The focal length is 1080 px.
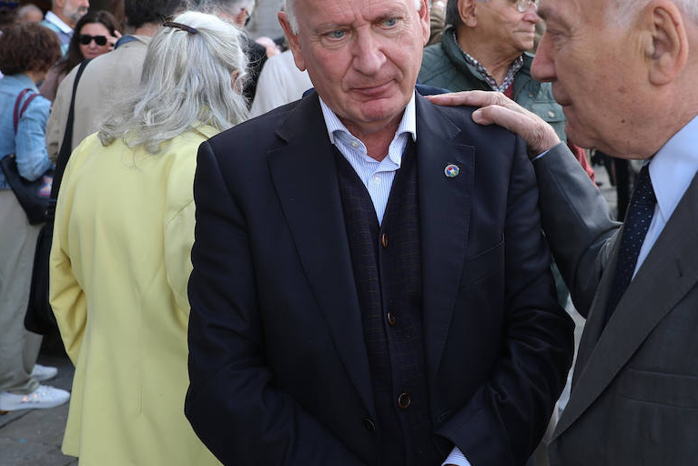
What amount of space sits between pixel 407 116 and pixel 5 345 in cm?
371

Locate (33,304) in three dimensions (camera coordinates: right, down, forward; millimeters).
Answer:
(-1217, 276, 4209)

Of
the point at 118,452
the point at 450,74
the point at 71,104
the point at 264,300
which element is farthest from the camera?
the point at 71,104

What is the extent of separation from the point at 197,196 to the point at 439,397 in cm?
60

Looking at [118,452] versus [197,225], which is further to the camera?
[118,452]

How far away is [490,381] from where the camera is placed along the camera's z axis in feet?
6.60

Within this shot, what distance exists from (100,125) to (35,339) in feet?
8.49

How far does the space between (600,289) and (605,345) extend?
0.58ft

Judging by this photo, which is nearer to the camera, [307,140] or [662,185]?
[662,185]

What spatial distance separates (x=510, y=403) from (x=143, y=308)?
1174 mm

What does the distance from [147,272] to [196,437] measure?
437 mm

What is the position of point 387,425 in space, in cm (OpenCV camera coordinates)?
(7, 35, 196)

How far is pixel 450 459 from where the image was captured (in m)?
1.91

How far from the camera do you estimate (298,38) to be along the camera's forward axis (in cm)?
209

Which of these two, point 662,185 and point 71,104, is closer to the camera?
point 662,185

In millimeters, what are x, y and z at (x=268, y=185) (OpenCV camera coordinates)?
(-150, -89, 2015)

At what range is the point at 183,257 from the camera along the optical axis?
2698 mm

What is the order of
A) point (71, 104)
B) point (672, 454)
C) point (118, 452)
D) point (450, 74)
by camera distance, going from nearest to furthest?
point (672, 454), point (118, 452), point (450, 74), point (71, 104)

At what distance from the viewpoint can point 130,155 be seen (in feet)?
9.39

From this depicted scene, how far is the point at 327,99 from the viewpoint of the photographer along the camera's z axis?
81.2 inches

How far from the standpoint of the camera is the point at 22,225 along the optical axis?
5.30 m

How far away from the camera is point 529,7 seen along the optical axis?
364cm

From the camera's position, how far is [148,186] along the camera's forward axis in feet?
9.23
